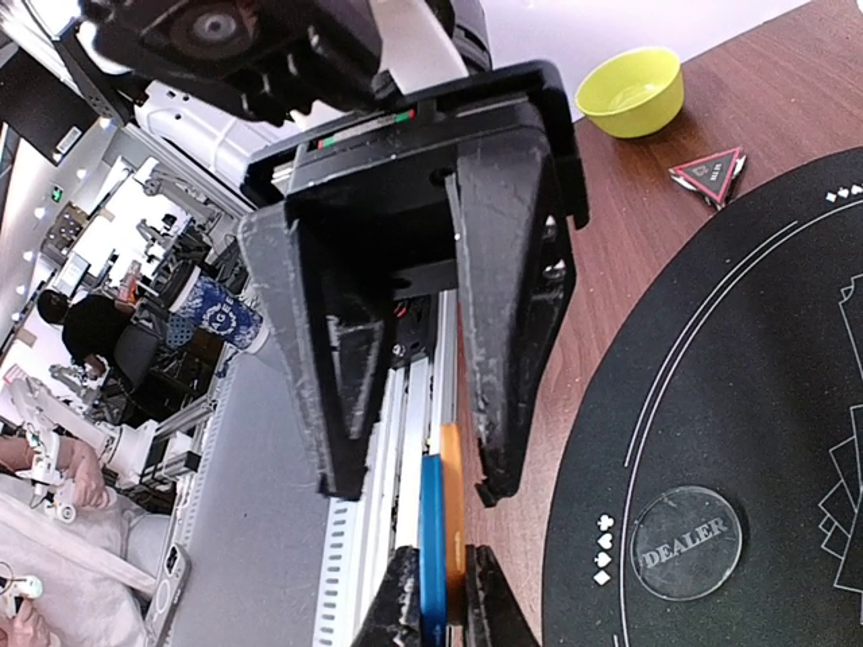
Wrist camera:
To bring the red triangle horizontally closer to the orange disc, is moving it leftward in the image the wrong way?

No.

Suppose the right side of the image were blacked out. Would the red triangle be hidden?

Yes.

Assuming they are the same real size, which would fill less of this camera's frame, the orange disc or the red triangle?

The red triangle.

